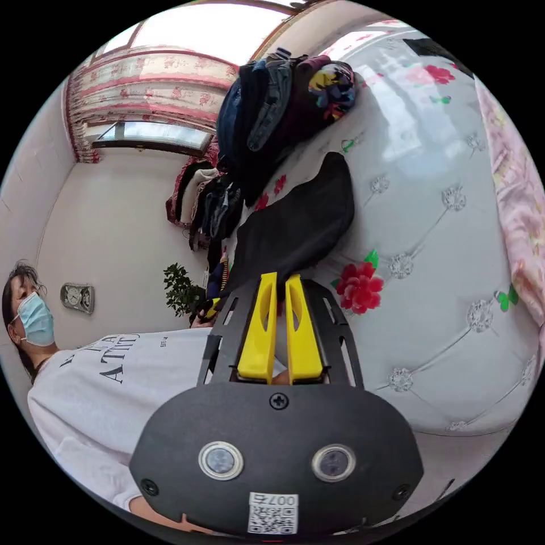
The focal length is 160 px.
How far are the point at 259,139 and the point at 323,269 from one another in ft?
1.556

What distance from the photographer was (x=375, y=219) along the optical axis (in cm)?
20.2

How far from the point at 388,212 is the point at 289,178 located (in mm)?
385

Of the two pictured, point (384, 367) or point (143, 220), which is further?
point (143, 220)

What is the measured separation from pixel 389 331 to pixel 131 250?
6.869 feet

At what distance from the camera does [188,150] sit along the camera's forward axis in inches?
47.40

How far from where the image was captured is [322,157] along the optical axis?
32.7 cm

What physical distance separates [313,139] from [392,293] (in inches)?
19.32

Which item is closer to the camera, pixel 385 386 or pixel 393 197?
pixel 385 386

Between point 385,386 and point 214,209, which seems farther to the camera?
point 214,209

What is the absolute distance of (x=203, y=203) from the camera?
0.840 meters

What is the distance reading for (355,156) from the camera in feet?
0.780

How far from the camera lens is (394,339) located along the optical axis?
154 mm

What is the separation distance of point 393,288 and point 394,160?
0.676ft

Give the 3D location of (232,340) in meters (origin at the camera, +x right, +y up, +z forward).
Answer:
(-0.019, -0.030, 0.072)

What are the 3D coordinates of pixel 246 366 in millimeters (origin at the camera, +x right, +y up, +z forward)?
(-11, -38, 61)

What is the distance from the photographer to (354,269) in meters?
0.228

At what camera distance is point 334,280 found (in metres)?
0.262

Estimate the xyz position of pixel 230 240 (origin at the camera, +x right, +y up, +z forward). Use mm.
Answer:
(-292, 260, 1066)

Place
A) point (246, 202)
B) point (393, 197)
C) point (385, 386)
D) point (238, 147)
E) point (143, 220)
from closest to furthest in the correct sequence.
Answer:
point (385, 386)
point (393, 197)
point (238, 147)
point (246, 202)
point (143, 220)

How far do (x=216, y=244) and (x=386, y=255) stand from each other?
4.288 ft

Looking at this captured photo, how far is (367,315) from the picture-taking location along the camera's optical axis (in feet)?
0.645

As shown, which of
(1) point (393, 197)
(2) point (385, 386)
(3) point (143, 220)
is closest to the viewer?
(2) point (385, 386)
